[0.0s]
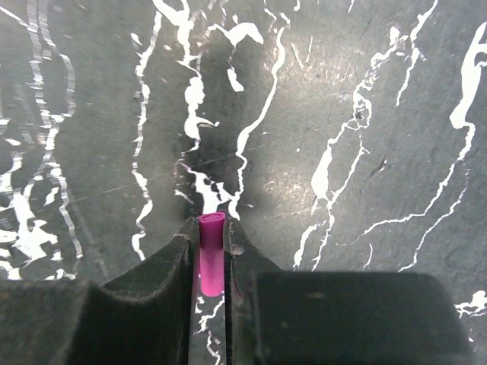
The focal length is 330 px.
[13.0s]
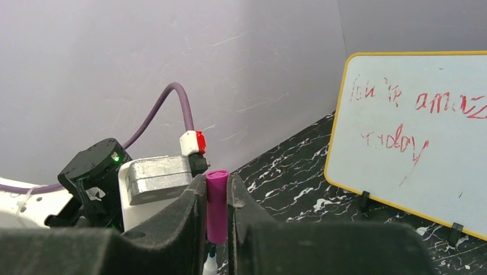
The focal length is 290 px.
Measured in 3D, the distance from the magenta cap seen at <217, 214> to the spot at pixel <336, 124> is 52.7 cm.
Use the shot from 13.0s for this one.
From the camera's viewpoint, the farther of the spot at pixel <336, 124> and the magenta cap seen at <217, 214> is the spot at pixel <336, 124>.
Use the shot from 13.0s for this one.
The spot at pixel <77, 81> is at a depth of 61.0 cm.
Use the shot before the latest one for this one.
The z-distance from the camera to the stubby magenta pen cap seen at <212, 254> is 14.5 cm.
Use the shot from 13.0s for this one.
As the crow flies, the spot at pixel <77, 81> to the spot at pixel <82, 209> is 38.9 cm.
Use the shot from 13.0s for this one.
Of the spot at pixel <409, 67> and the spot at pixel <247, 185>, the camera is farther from the spot at pixel <247, 185>.
